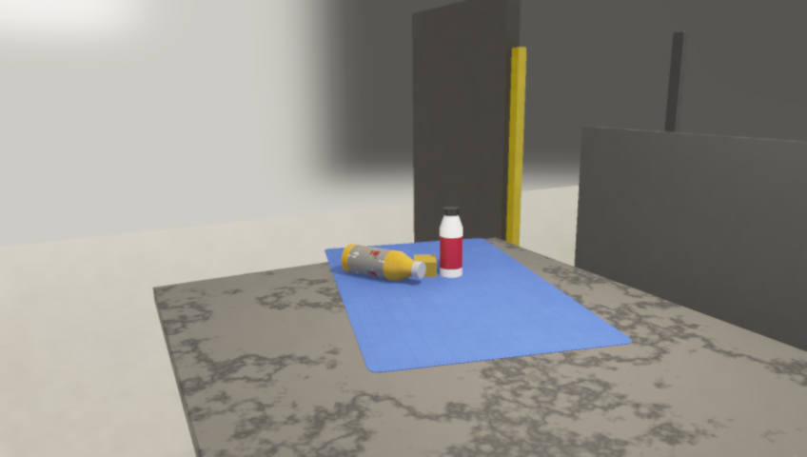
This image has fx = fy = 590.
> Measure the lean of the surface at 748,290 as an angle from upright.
0°.
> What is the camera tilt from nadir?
77°.
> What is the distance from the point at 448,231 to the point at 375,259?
146 millimeters.
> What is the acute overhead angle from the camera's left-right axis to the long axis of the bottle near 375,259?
32°.
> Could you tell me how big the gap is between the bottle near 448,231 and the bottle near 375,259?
50 millimeters.
